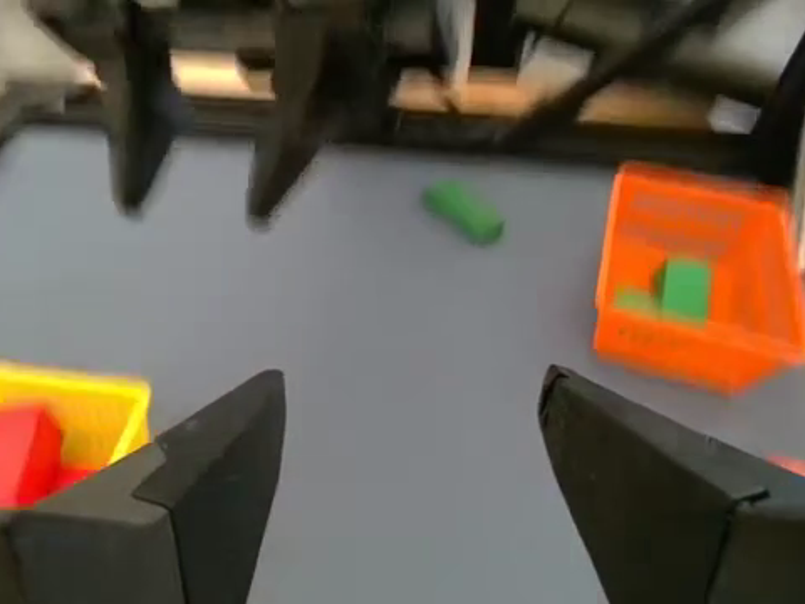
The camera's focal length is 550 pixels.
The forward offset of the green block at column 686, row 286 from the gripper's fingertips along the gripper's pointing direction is 26 centimeters.
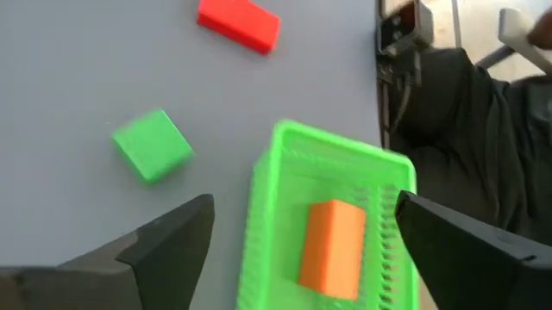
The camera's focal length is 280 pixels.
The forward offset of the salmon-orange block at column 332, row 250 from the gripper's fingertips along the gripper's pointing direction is 7 centimeters.
